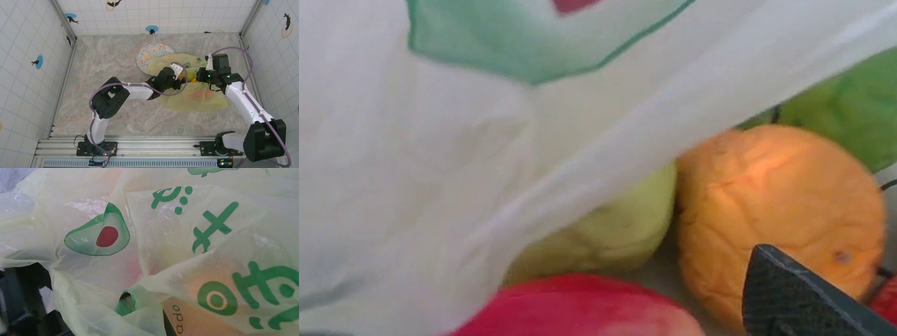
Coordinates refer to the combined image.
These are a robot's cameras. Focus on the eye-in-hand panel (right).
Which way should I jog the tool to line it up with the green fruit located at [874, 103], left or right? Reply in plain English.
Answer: Right, judging by the image.
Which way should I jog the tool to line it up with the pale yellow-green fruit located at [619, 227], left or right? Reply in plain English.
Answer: Right, judging by the image.
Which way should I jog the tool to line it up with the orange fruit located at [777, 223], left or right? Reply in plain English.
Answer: Right, judging by the image.
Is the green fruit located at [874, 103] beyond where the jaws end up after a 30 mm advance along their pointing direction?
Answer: yep
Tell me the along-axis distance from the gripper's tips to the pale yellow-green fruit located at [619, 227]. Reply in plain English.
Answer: About 46 mm.
